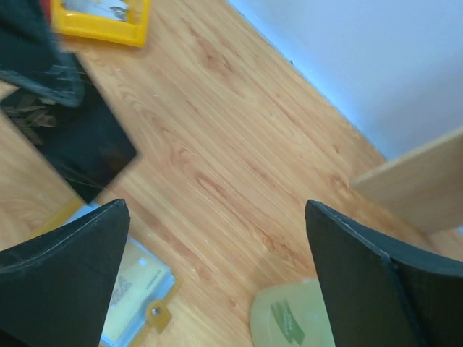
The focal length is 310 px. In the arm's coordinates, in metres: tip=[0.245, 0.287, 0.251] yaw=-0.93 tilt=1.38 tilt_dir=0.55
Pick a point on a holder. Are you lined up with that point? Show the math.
Holder: at (157, 315)
Spot straight below the gripper: (125, 279)
Gap right in the image ≈ 0.036 m
Gap up in the image ≈ -0.035 m
Image right, in the arm's axes = (cos(yaw), sin(yaw)) = (cos(-0.93), sin(-0.93)) = (0.598, -0.802)
Image up, in the arm's axes = (-sin(yaw), cos(yaw)) = (0.802, 0.598)
Move = gap right * image right + gap up * image up = 0.036 * (0.598, -0.802) + (-0.035) * (0.802, 0.598) = (-0.007, -0.050) m
Target = tip + move = (0.245, 0.287) + (-0.007, -0.050) = (0.238, 0.237) m
Distance to move = sqrt((-0.007)^2 + (-0.050)^2) = 0.050 m
Lined up (within 0.02 m)? 0.050 >= 0.02, so no
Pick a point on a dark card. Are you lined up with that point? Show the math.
Dark card: at (71, 141)
Spot straight below the gripper: (125, 279)
Gap right in the image ≈ -0.069 m
Gap up in the image ≈ 0.046 m
Image right, in the arm's axes = (cos(yaw), sin(yaw)) = (cos(-0.93), sin(-0.93)) = (0.598, -0.802)
Image up, in the arm's axes = (-sin(yaw), cos(yaw)) = (0.802, 0.598)
Move = gap right * image right + gap up * image up = -0.069 * (0.598, -0.802) + 0.046 * (0.802, 0.598) = (-0.004, 0.083) m
Target = tip + move = (0.245, 0.287) + (-0.004, 0.083) = (0.241, 0.370) m
Distance to move = sqrt((-0.004)^2 + 0.083^2) = 0.083 m
Lined up (within 0.02 m)? 0.083 >= 0.02, so no
